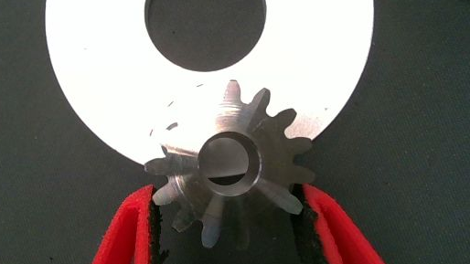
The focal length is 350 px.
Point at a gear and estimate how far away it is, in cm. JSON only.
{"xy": [263, 177], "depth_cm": 8.3}
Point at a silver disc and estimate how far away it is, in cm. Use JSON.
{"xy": [308, 55], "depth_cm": 14.1}
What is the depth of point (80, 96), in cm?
14.7
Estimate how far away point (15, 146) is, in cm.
15.1
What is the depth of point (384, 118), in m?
0.145
